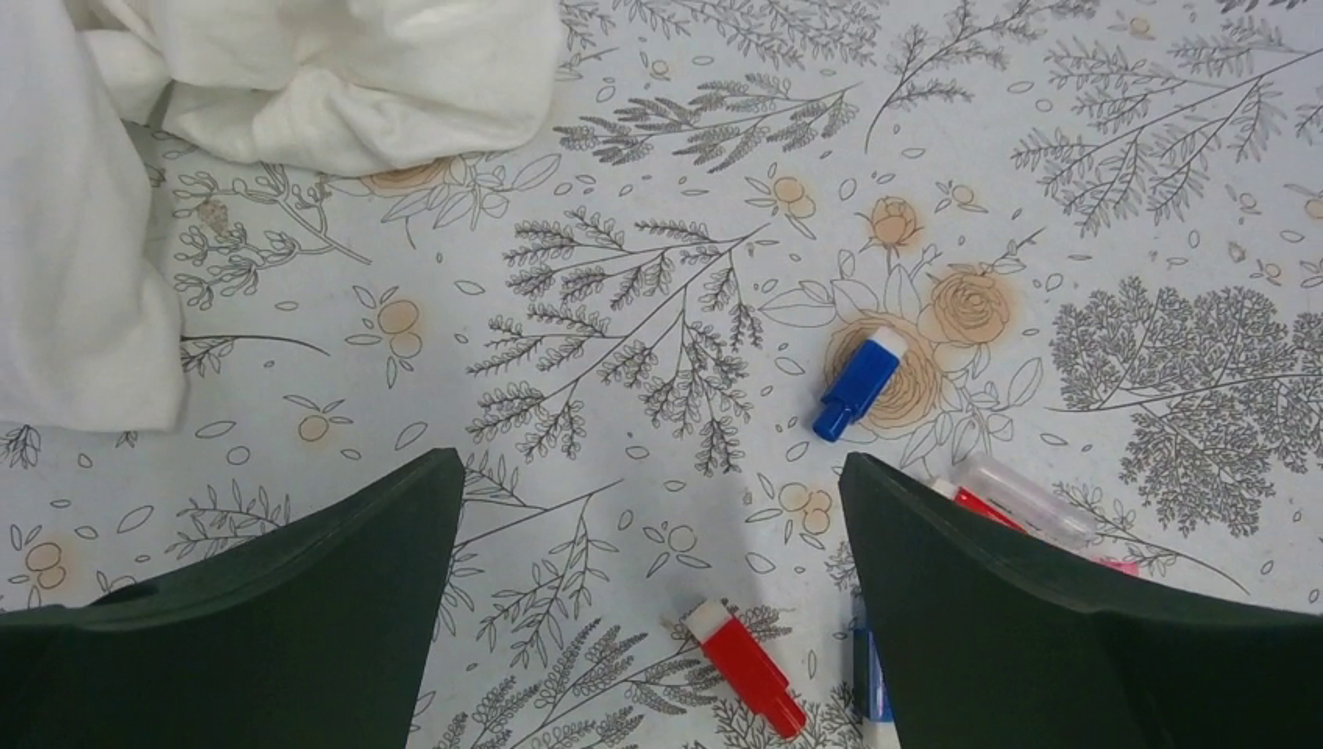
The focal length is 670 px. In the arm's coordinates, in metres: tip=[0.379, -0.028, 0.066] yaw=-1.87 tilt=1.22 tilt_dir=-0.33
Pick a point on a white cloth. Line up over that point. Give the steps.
White cloth: pixel (314, 78)
Spot straight below the gripper: (644, 506)
Offset right in the picture ~ -0.106 m
Offset up in the picture ~ 0.126 m
Picture right, in the arm's axes = (cos(yaw), sin(yaw)) = (cos(-1.87), sin(-1.87)) = (-0.295, -0.956)
Picture up, in the arm's axes = (-sin(yaw), cos(yaw)) = (0.956, -0.295)
Move = offset right * picture right + offset up * picture up = -0.106 * (-0.295, -0.956) + 0.126 * (0.956, -0.295) = (0.152, 0.064) m
New position = tip + move = (0.379, -0.028) + (0.152, 0.064) = (0.531, 0.036) m
Distance to move = sqrt(0.152**2 + 0.064**2) = 0.165 m
Lined up already (within 0.02 m)? 0.165 >= 0.02, so no
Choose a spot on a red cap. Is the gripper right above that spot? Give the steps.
Red cap: pixel (748, 670)
Spot straight below the gripper: (644, 506)
Offset right in the picture ~ 0.027 m
Offset up in the picture ~ -0.045 m
Picture right, in the arm's axes = (cos(yaw), sin(yaw)) = (cos(-1.87), sin(-1.87)) = (-0.295, -0.956)
Picture up, in the arm's axes = (-sin(yaw), cos(yaw)) = (0.956, -0.295)
Move = offset right * picture right + offset up * picture up = 0.027 * (-0.295, -0.956) + (-0.045) * (0.956, -0.295) = (-0.051, -0.013) m
New position = tip + move = (0.379, -0.028) + (-0.051, -0.013) = (0.328, -0.041) m
Distance to move = sqrt((-0.051)**2 + (-0.013)**2) = 0.053 m
Lined up (within 0.02 m)? 0.053 >= 0.02, so no
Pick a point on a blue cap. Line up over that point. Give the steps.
Blue cap: pixel (858, 384)
Spot straight below the gripper: (644, 506)
Offset right in the picture ~ 0.064 m
Offset up in the picture ~ 0.036 m
Picture right, in the arm's axes = (cos(yaw), sin(yaw)) = (cos(-1.87), sin(-1.87)) = (-0.295, -0.956)
Picture up, in the arm's axes = (-sin(yaw), cos(yaw)) = (0.956, -0.295)
Move = offset right * picture right + offset up * picture up = 0.064 * (-0.295, -0.956) + 0.036 * (0.956, -0.295) = (0.016, -0.072) m
New position = tip + move = (0.379, -0.028) + (0.016, -0.072) = (0.395, -0.100) m
Distance to move = sqrt(0.016**2 + (-0.072)**2) = 0.074 m
Lined up already (within 0.02 m)? 0.074 >= 0.02, so no
